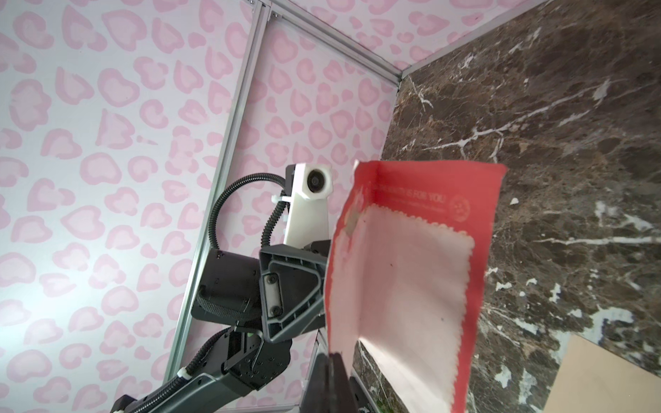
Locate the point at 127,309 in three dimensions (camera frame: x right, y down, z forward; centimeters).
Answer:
(-49.2, 23.4, 57.0)

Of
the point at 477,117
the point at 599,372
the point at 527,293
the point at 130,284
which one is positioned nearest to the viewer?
the point at 599,372

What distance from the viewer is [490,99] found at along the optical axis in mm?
407

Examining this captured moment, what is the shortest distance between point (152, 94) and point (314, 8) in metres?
0.422

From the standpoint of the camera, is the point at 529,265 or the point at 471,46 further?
the point at 471,46

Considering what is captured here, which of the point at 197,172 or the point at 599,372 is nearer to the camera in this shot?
the point at 599,372

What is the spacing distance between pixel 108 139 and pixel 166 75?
18.5 cm

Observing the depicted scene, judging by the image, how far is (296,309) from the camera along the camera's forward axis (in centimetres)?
16.0

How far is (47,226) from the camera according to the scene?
501 millimetres

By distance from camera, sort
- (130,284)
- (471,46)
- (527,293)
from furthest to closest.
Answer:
(130,284) → (471,46) → (527,293)

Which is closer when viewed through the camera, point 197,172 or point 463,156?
point 463,156

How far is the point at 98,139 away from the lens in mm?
513

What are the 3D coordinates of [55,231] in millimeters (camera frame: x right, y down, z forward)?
(-592, 51, 507)

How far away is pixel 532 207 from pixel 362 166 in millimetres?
316

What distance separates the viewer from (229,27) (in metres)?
0.567

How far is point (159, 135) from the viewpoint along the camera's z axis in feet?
1.803

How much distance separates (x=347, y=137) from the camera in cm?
71.5

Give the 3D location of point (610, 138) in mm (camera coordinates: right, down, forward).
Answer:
(306, -70, 265)

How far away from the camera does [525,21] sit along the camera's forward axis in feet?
1.261

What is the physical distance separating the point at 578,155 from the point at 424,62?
0.419 meters

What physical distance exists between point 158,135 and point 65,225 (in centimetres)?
26.2

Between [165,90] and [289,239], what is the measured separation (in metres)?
0.544

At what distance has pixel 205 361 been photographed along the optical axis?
29.8 centimetres
